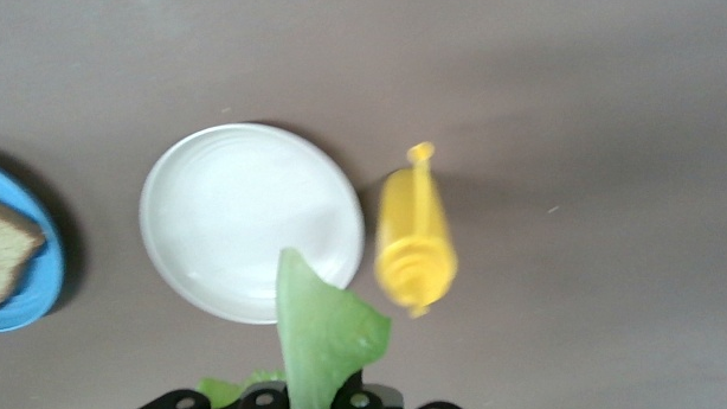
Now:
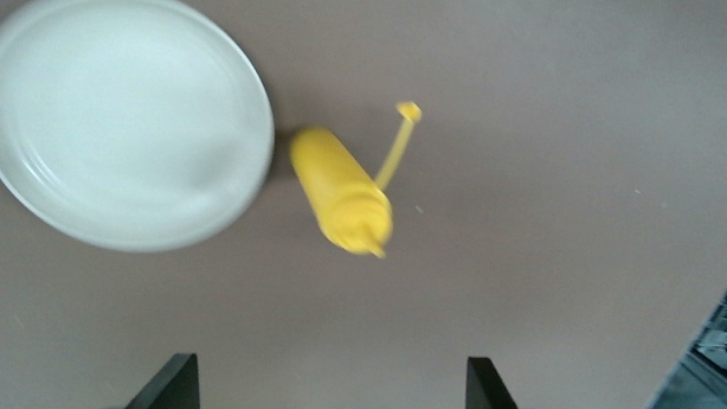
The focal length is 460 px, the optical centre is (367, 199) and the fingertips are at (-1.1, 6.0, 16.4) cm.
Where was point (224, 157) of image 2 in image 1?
[327, 225]
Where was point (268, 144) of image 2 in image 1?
[354, 203]
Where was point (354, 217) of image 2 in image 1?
[402, 274]
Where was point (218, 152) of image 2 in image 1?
[322, 222]
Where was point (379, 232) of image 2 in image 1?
[431, 281]
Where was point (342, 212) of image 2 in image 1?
[392, 272]
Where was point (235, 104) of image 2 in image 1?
[313, 179]
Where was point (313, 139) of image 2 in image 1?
[393, 187]
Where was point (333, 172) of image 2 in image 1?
[394, 226]
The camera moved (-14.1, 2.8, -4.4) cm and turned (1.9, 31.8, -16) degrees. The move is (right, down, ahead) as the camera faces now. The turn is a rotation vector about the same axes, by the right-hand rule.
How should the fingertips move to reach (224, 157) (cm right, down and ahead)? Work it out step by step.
In image 1: (327, 225)
Lens distortion: small
Corrected for the turn = (327, 225) rotated by (-1.9, -31.8, 16) degrees = (16, 191)
Disparity in x = 16 - 224 = -208 px
Pixels from centre = 16 - 367 = -351 px
Depth = (focal length * move right - pixels from centre * move ahead) / disparity = (460 * (-14.1) - (-351) * (-4.4)) / (-208) = (-6486 - 1544.4) / (-208) = -8030.4 / (-208) = 38.6 cm
Right of the camera = (x - centre x) * depth / focal length = (224 - 367) * 38.6 / 460 = -12.0 cm
Down from the camera = (y - centre y) * depth / focal length = (157 - 199) * 38.6 / 460 = -3.5 cm
From the fingertips = (right, down, depth) - fingertips = (-12.0, -3.5, 38.6) - (-1.1, 6.0, 16.4) = (-10.9, -9.5, 22.2) cm
Is that point where the fingertips would close? no
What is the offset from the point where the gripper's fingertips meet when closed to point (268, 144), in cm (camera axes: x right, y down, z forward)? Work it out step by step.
In image 1: (354, 203)
Lens distortion: small
Corrected for the turn = (354, 203) rotated by (-1.9, -31.8, 16) degrees = (64, 175)
Disparity in x = 64 - 268 = -204 px
Pixels from centre = 64 - 367 = -303 px
Depth = (focal length * move right - pixels from centre * move ahead) / disparity = (460 * (-14.1) - (-303) * (-4.4)) / (-204) = (-6486 - 1333.2) / (-204) = -7819.2 / (-204) = 38.3 cm
Right of the camera = (x - centre x) * depth / focal length = (268 - 367) * 38.3 / 460 = -8.2 cm
Down from the camera = (y - centre y) * depth / focal length = (144 - 199) * 38.3 / 460 = -4.6 cm
From the fingertips = (right, down, depth) - fingertips = (-8.2, -4.6, 38.3) - (-1.1, 6.0, 16.4) = (-7.1, -10.6, 21.9) cm
Is that point where the fingertips would close? no
